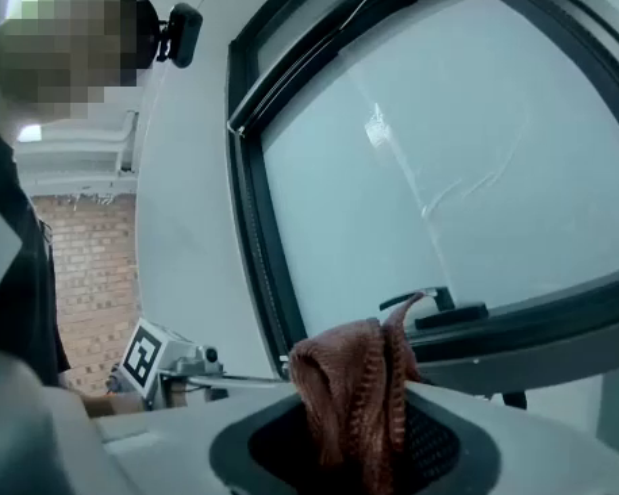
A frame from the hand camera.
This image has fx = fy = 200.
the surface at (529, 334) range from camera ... 148 mm
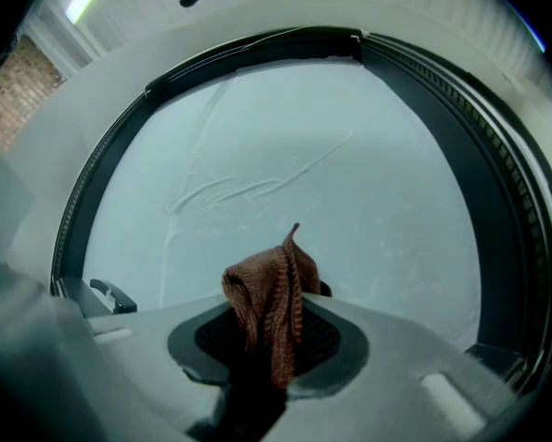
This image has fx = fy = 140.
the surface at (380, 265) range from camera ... 110 mm
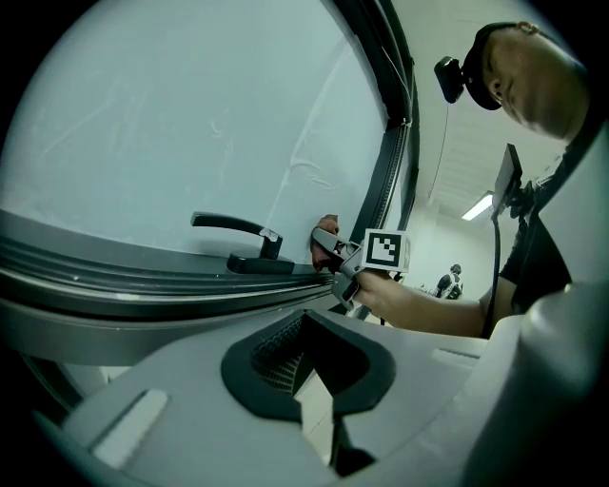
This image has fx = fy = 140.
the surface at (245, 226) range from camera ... 171 mm
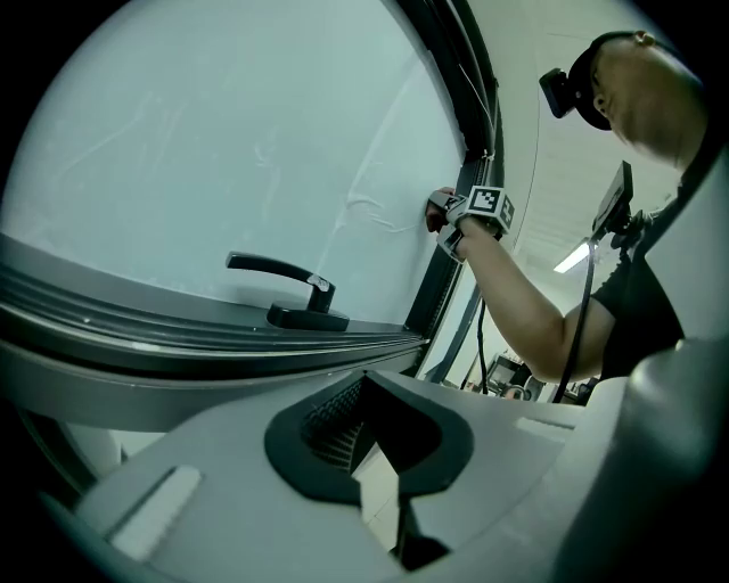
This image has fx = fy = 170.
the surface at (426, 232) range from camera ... 468 mm
